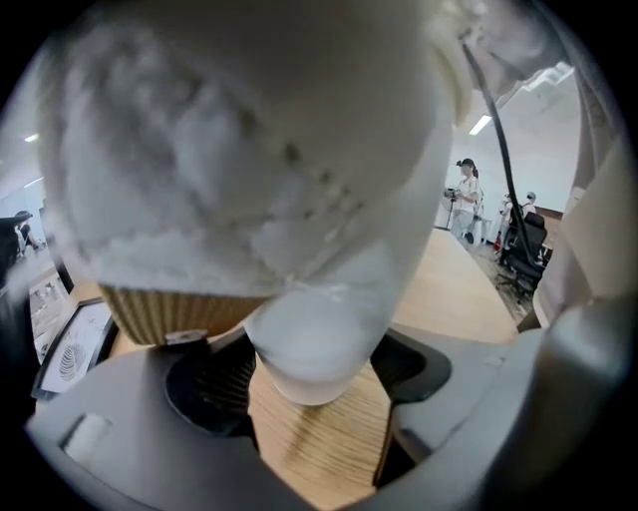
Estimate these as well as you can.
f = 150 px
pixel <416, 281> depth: 23.9 centimetres
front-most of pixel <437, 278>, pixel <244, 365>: Pixel <244, 365>
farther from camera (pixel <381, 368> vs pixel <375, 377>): Pixel <375, 377>
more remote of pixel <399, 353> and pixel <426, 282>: Pixel <426, 282>
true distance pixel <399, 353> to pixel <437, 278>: 27.8 centimetres
